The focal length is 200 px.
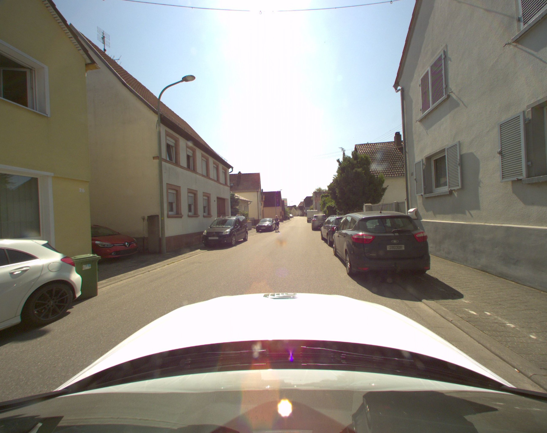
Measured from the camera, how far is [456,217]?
5.55 m

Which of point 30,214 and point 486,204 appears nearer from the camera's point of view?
point 486,204

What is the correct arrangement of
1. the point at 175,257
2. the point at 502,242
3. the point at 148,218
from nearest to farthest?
1. the point at 502,242
2. the point at 175,257
3. the point at 148,218

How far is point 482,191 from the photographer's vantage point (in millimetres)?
4663

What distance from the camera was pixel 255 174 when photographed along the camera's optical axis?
141 feet

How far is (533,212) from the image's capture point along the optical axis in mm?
3626

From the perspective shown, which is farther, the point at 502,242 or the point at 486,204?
the point at 486,204

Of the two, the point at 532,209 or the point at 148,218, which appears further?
the point at 148,218

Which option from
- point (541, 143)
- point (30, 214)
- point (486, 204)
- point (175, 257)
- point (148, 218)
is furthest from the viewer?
point (148, 218)

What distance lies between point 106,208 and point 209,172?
688cm

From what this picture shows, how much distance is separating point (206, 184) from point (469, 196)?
14.1m

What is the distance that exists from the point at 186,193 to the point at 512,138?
1297 cm

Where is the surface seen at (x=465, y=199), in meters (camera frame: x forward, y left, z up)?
(5.17, -4.76, 0.40)

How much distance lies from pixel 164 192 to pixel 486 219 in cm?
1186

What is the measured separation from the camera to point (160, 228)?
988cm

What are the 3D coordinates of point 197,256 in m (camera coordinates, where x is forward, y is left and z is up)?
(8.92, 3.46, -1.77)

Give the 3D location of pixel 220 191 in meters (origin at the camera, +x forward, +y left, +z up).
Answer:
(17.25, 4.84, 1.96)

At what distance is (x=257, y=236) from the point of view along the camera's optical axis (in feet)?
58.2

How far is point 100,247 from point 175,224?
367 centimetres

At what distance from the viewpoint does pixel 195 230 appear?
43.0ft

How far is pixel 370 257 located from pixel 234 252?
6.31 metres

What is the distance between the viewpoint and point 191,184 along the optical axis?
42.4ft

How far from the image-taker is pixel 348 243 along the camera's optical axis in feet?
16.9
